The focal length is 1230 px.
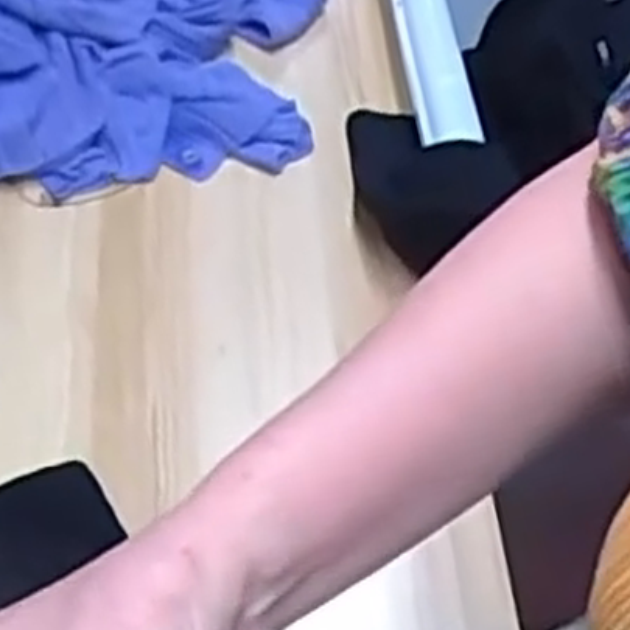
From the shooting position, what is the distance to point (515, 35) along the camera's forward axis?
1240mm

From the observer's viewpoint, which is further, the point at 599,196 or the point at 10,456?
the point at 10,456

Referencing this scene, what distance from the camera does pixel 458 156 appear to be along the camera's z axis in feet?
2.57

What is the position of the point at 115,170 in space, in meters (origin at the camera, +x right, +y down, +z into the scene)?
(-0.143, -0.103, 0.876)

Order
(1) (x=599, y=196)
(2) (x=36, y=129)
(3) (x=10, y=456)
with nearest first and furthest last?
(1) (x=599, y=196)
(3) (x=10, y=456)
(2) (x=36, y=129)

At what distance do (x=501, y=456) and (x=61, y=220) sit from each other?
55.3 centimetres

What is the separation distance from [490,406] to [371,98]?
0.59 meters

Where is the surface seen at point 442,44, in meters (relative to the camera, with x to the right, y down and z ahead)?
(0.083, -0.180, 0.859)

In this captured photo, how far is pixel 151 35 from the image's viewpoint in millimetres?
928

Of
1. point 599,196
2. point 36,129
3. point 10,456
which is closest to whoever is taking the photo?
point 599,196

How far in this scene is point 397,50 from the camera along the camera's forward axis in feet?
3.11

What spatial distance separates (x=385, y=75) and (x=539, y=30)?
12.34 inches

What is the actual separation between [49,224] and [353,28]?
0.913 ft

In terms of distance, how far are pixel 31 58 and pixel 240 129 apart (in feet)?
0.52

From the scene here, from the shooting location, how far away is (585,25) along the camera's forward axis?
1.11 meters

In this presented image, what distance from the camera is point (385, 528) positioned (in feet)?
1.13

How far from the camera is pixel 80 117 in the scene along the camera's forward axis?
2.860 feet

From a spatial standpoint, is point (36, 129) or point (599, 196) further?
point (36, 129)

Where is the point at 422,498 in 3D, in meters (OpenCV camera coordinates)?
(0.030, 0.052, 0.352)

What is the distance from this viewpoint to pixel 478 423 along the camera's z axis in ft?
1.17

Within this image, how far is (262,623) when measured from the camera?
32.2 cm

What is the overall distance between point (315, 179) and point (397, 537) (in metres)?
0.56
